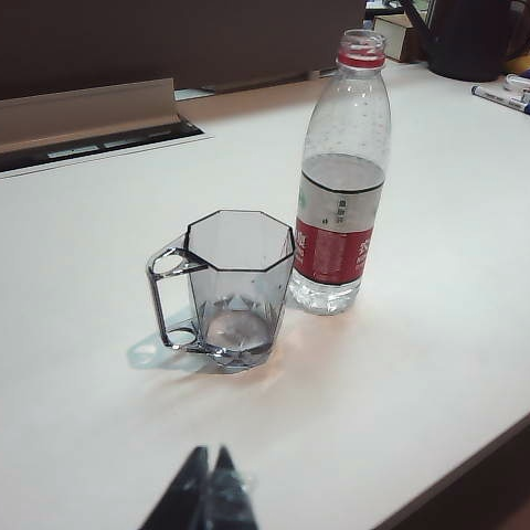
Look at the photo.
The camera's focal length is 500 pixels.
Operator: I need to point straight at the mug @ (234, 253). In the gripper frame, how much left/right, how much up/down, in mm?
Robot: Shift 13 mm left and 98 mm down.
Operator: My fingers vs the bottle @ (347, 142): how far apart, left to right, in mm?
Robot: Best guess: 68 mm right.
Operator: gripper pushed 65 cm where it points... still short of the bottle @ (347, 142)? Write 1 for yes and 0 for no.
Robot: 0
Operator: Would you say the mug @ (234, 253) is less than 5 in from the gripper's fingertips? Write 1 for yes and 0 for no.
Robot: 0
